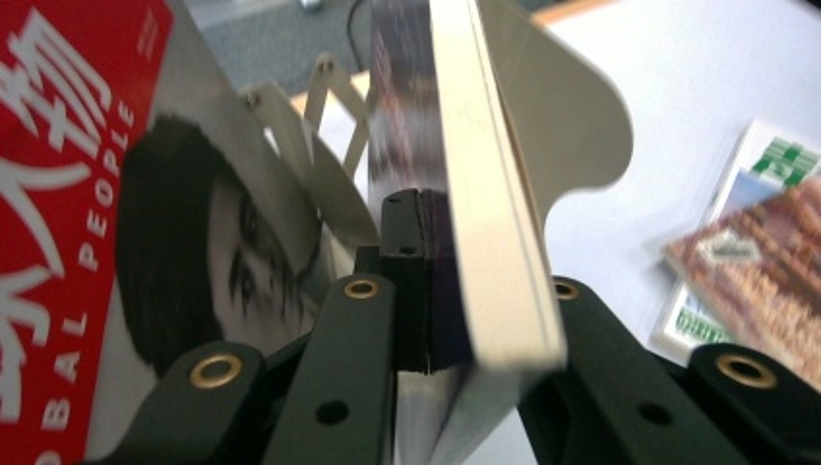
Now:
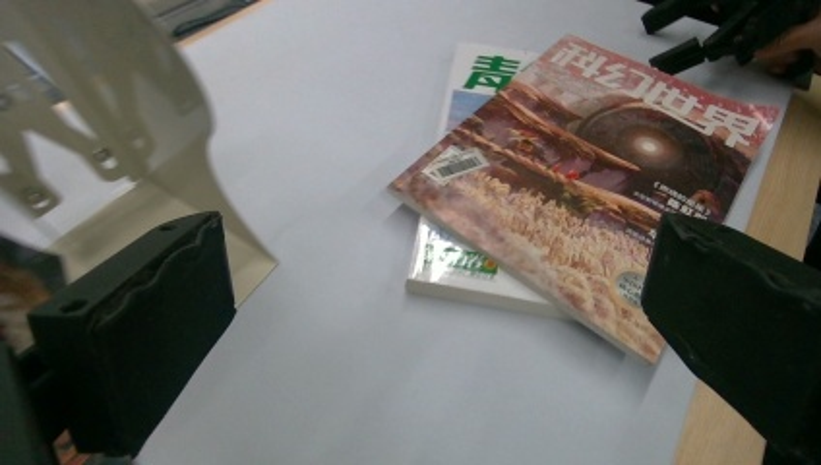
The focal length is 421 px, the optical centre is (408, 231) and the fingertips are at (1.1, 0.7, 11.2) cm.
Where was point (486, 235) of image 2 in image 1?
[745, 326]
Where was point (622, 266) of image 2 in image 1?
out of view
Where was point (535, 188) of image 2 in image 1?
[804, 297]
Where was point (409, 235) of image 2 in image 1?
[663, 290]
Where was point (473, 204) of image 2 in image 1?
[739, 292]
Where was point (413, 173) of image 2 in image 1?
[688, 243]
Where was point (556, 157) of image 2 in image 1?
out of view
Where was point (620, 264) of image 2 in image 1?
out of view
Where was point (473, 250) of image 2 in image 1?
[727, 334]
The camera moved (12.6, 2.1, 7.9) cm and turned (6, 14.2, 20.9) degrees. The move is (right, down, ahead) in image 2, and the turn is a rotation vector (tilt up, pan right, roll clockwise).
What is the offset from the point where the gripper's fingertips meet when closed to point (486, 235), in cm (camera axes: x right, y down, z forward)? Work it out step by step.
Match in image 1: (745, 326)
Lens distortion: small
With the camera's turn undone = (745, 326) rotated by (-6, -14.2, -20.9) degrees = (621, 261)
Parallax in x = 621 − 486 = 135 px
Pixels from centre = 621 − 408 = 213 px
Depth = (focal length × move right − pixels from centre × move ahead) ÷ parallax = (421 × 12.6 − 213 × 7.9) ÷ 135 = (5304.6 − 1682.7) ÷ 135 = 3621.9 ÷ 135 = 26.8 cm
Right of the camera = (x − centre x) × depth ÷ focal length = (486 − 408) × 26.8 ÷ 421 = 5.0 cm
Down from the camera = (y − centre y) × depth ÷ focal length = (235 − 231) × 26.8 ÷ 421 = 0.3 cm
Offset = (right, down, depth) − fingertips = (5.0, 0.3, 26.8) − (1.1, 0.7, 11.2) = (3.9, -0.4, 15.6) cm
Between the fingers? no
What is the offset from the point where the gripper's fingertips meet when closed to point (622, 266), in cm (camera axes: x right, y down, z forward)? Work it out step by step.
Match in image 1: out of view, so can't triangulate
Depth ≈ 25.1 cm
Right of the camera = (x − centre x) × depth ÷ focal length = (622 − 408) × 25.1 ÷ 421 = 12.8 cm
Down from the camera = (y − centre y) × depth ÷ focal length = (266 − 231) × 25.1 ÷ 421 = 2.1 cm
Offset = (right, down, depth) − fingertips = (12.8, 2.1, 25.1) − (1.1, 0.7, 11.2) = (11.7, 1.4, 13.9) cm
Between the fingers? no
